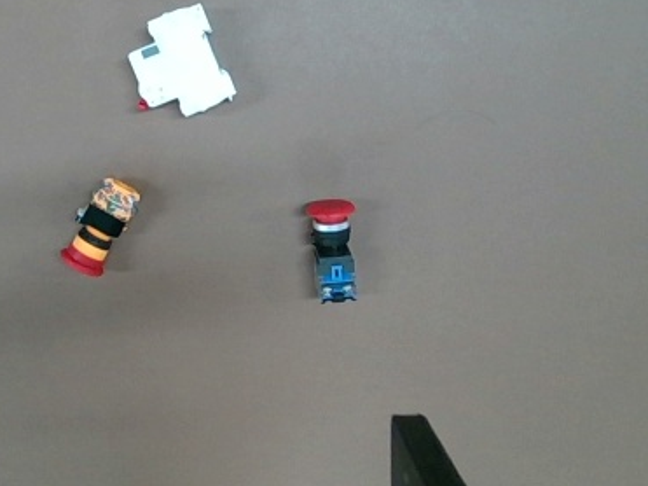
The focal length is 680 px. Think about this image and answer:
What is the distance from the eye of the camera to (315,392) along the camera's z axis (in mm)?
603

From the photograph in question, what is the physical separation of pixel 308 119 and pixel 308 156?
0.098 ft

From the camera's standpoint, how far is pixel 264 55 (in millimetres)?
530

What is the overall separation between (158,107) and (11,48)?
0.420 feet

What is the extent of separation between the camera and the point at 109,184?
51.8cm

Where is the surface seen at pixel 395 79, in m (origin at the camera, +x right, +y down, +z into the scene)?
(0.057, -0.132, 0.546)

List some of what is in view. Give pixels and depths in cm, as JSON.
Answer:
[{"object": "red-and-orange push button", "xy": [102, 226], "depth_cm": 51.9}, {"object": "white circuit breaker", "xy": [180, 63], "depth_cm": 49.1}, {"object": "blue-bodied red push button", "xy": [330, 249], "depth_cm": 54.1}]

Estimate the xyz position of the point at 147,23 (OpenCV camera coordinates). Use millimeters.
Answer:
(-140, -174, 513)

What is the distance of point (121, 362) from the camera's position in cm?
57.8

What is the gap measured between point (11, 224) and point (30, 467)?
22.2 cm

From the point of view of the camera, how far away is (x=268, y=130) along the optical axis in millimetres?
545

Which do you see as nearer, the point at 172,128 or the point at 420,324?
the point at 172,128

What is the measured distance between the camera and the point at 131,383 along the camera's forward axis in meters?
0.584

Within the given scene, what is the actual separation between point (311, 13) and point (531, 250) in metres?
0.269

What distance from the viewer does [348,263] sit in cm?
54.3

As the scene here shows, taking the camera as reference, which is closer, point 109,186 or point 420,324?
point 109,186

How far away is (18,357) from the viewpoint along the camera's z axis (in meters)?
0.567
